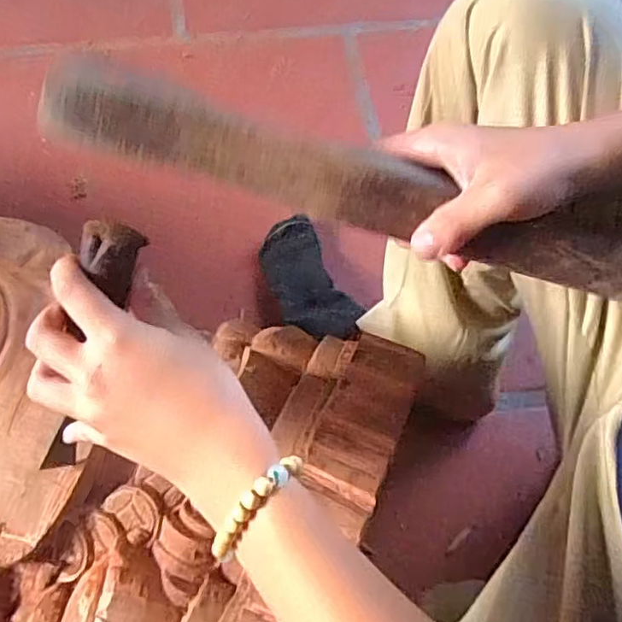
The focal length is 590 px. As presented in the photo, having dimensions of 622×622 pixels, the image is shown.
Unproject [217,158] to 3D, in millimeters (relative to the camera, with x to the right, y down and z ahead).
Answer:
(-42, -69, 256)

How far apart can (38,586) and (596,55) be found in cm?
42.2

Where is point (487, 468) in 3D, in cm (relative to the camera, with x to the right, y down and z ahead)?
(15.8, 14.1, 57.6)

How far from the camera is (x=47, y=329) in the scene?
26.6 centimetres

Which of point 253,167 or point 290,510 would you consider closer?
point 290,510

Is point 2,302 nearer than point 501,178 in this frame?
No

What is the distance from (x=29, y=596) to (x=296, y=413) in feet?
0.602

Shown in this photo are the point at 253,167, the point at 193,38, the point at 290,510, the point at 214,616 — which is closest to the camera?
the point at 290,510

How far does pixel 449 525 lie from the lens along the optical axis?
545mm

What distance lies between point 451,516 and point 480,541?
2.9cm

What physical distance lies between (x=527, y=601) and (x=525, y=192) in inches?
7.50

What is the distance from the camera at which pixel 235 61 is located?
0.741 metres

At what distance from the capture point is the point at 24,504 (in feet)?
1.080

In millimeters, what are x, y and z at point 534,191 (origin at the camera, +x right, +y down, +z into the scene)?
(99, -54, 271)

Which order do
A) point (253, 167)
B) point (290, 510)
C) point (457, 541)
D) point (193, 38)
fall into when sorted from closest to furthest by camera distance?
point (290, 510) < point (253, 167) < point (457, 541) < point (193, 38)

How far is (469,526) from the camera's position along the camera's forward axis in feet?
1.797

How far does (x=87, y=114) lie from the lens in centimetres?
23.5

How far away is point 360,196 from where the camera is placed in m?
0.276

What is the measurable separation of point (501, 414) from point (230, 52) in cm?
54.1

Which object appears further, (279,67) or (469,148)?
(279,67)

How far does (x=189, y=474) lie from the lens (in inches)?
9.68

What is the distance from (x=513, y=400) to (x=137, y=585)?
0.403 metres

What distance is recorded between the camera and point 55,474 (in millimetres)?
332
